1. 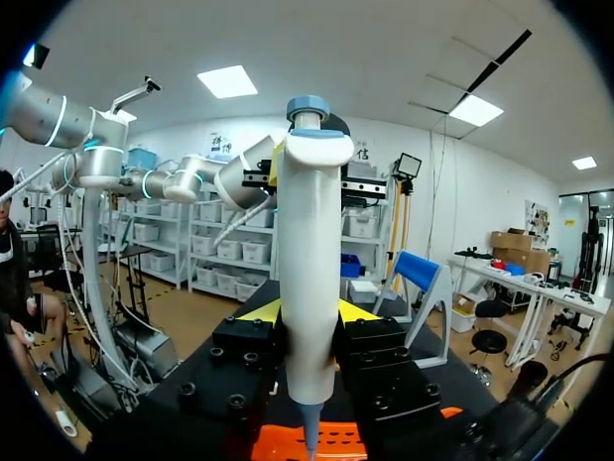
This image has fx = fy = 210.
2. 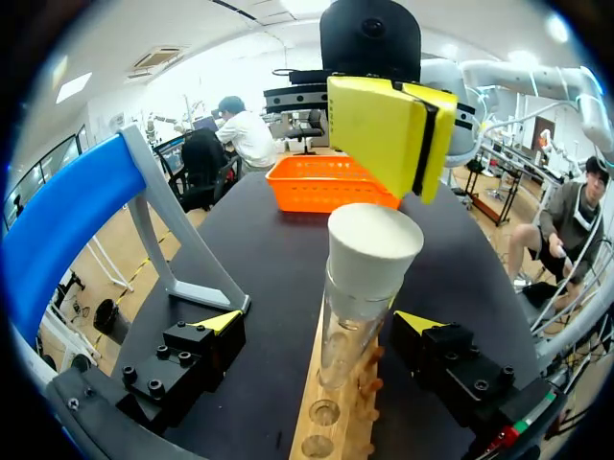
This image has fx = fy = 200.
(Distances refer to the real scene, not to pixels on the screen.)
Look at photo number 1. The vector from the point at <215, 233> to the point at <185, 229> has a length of 0.5m.
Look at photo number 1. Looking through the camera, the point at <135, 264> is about 2.6m away.
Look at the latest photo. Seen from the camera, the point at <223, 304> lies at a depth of 0.3m.
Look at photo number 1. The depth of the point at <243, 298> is 2.2m.
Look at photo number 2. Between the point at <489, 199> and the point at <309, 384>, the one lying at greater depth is the point at <489, 199>.
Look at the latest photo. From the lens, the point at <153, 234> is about 0.2m away.
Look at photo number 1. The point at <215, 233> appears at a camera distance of 2.8m.
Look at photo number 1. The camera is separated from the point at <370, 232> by 2.1m.
